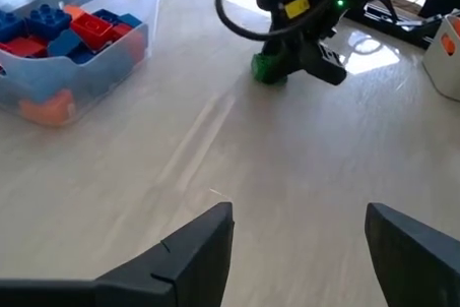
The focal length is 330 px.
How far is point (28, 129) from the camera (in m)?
0.31
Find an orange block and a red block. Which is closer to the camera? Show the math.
Orange block: at (51, 113), depth ≈ 30.3 cm
Red block: at (91, 27), depth ≈ 36.2 cm
Compare the depths: 30.3 < 36.2
Closer: orange block
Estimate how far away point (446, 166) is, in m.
0.43
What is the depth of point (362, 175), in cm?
37.8
